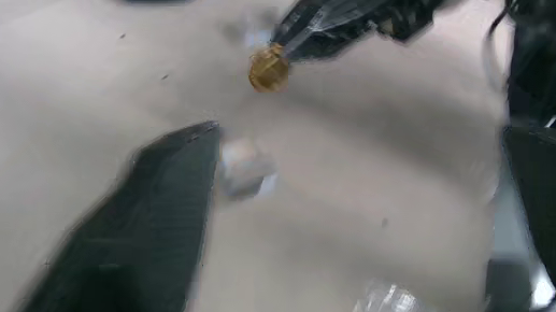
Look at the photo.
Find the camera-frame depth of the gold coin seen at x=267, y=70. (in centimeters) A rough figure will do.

19 cm

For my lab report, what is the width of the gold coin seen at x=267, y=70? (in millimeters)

17 mm

